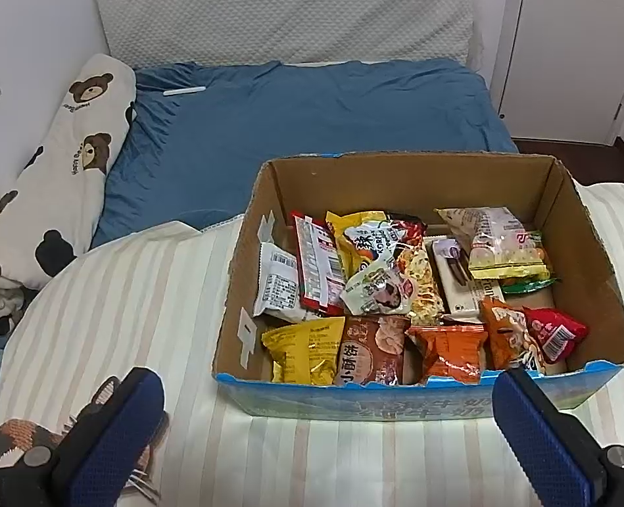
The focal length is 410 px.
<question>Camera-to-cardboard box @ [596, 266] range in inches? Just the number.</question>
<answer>13.5</answer>
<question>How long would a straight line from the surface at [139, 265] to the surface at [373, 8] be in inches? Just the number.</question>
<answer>65.5</answer>
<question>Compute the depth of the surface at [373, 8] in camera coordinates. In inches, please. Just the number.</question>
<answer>63.5</answer>
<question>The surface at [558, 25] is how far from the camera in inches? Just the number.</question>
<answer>61.2</answer>
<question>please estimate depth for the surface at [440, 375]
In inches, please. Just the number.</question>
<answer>13.9</answer>
